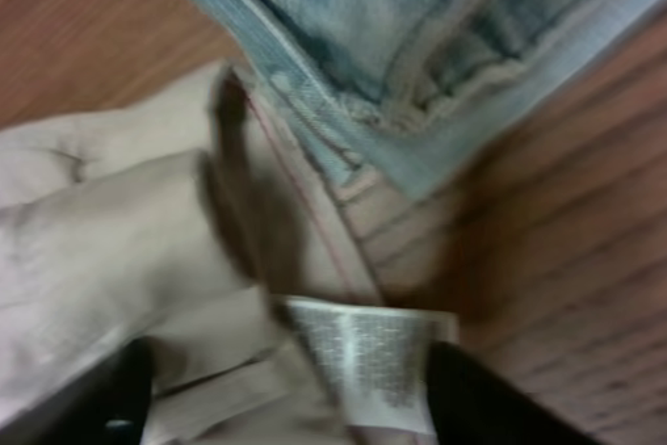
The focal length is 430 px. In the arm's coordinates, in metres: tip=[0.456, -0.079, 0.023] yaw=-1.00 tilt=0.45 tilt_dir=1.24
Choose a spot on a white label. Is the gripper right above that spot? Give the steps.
White label: pixel (377, 353)
Going straight down, the gripper lands at: (307, 333)
Offset right in the image ≈ 0.018 m
Offset up in the image ≈ -0.003 m
Image right, in the arm's axes = (cos(yaw), sin(yaw)) = (cos(-1.00), sin(-1.00)) = (0.540, -0.841)
Image up, in the arm's axes = (-sin(yaw), cos(yaw)) = (0.841, 0.540)
Move = offset right × image right + offset up × image up = 0.018 × (0.540, -0.841) + (-0.003) × (0.841, 0.540) = (0.007, -0.017) m
Goal = tip + move = (0.456, -0.079) + (0.007, -0.017) = (0.463, -0.096) m
Distance to move = √(0.007² + (-0.017)²) = 0.018 m
Lined up (within 0.02 m)? 0.018 < 0.02, so yes
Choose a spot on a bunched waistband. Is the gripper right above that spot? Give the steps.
Bunched waistband: pixel (68, 247)
Going straight down, the gripper lands at: (307, 333)
Offset right in the image ≈ -0.055 m
Offset up in the image ≈ 0.024 m
Image right, in the arm's axes = (cos(yaw), sin(yaw)) = (cos(-1.00), sin(-1.00)) = (0.540, -0.841)
Image up, in the arm's axes = (-sin(yaw), cos(yaw)) = (0.841, 0.540)
Move = offset right × image right + offset up × image up = -0.055 × (0.540, -0.841) + 0.024 × (0.841, 0.540) = (-0.010, 0.059) m
Goal = tip + move = (0.456, -0.079) + (-0.010, 0.059) = (0.446, -0.020) m
Distance to move = √((-0.010)² + 0.059²) = 0.060 m
Lined up (within 0.02 m)? 0.060 ≥ 0.02, so no
